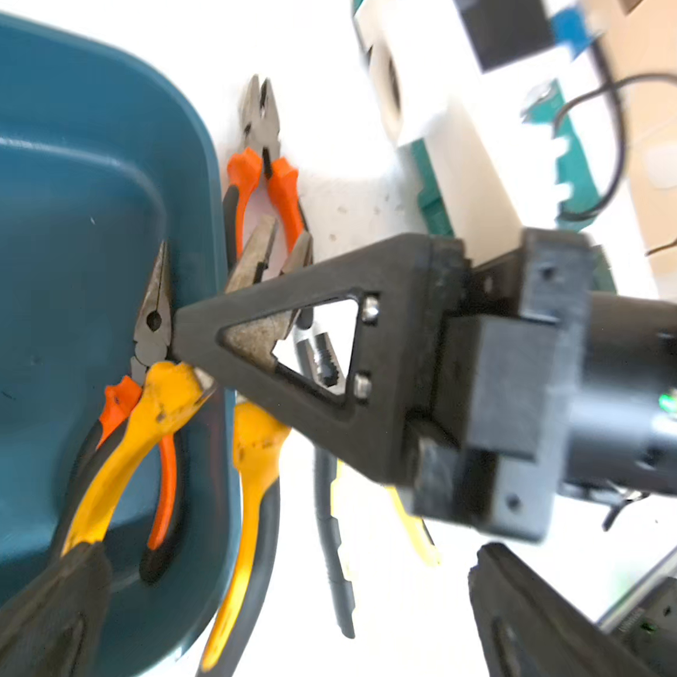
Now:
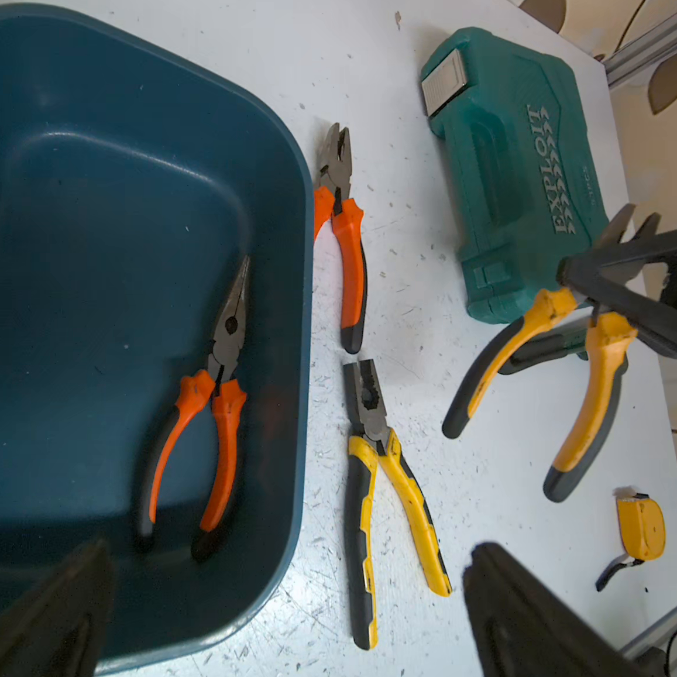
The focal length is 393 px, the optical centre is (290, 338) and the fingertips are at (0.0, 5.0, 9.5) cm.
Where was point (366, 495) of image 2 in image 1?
[334, 478]
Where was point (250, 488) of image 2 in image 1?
[195, 494]
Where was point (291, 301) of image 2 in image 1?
[211, 284]
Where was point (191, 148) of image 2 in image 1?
[81, 128]
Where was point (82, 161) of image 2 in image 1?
out of view
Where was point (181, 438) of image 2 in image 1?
[109, 454]
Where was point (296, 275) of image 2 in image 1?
[210, 254]
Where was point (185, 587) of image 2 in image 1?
[130, 615]
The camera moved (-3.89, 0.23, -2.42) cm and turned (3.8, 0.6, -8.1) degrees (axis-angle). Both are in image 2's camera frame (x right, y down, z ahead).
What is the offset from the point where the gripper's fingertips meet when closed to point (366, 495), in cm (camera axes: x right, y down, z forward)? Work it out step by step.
In image 1: (334, 478)
Lens distortion: small
Corrected for the turn = (334, 478) rotated by (-3.8, -0.6, 8.1) degrees = (308, 513)
Shift in x = 308 - 366 = -58 px
Pixels from centre = 308 - 290 = 18 px
Depth = (focal length × move right - pixels from centre × move ahead) / shift = (393 × (-3.89) - 18 × (-2.42)) / (-58) = (-1528.77 - (-43.56)) / (-58) = -1485.21 / (-58) = 25.6 cm
Right of the camera ≈ 4.9 cm
Down from the camera ≈ 9.6 cm
From the fingertips = (right, down, depth) - fingertips = (4.9, 9.6, 25.6) - (0.0, 5.0, 9.5) = (4.9, 4.6, 16.1) cm
Between the fingers? no
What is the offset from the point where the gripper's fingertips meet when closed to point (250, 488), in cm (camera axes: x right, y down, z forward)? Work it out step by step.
In image 1: (195, 494)
Lens distortion: small
Corrected for the turn = (195, 494) rotated by (-3.8, -0.6, 8.1) degrees = (164, 510)
Shift in x = 164 - 250 = -86 px
Pixels from centre = 164 - 290 = -126 px
Depth = (focal length × move right - pixels from centre × move ahead) / shift = (393 × (-3.89) - (-126) × (-2.42)) / (-86) = (-1528.77 - 304.92) / (-86) = -1833.69 / (-86) = 21.3 cm
Right of the camera ≈ -2.2 cm
Down from the camera ≈ 7.7 cm
From the fingertips = (right, down, depth) - fingertips = (-2.2, 7.7, 21.3) - (0.0, 5.0, 9.5) = (-2.2, 2.7, 11.8) cm
Between the fingers? no
